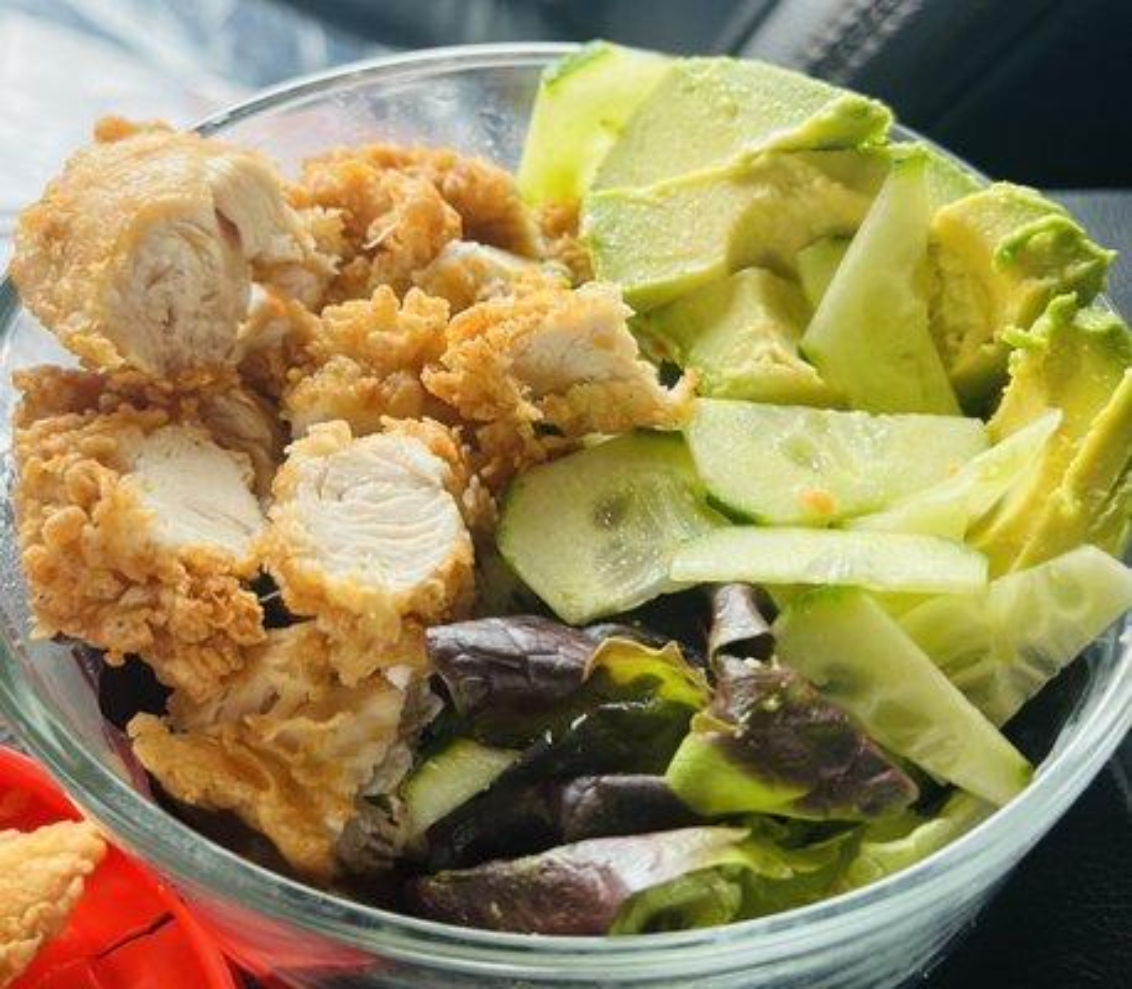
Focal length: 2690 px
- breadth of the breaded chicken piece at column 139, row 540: 37 millimeters
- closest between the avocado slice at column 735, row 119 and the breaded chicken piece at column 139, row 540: the breaded chicken piece
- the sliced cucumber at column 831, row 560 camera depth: 380 millimeters
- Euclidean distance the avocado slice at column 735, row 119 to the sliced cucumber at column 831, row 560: 97 millimeters
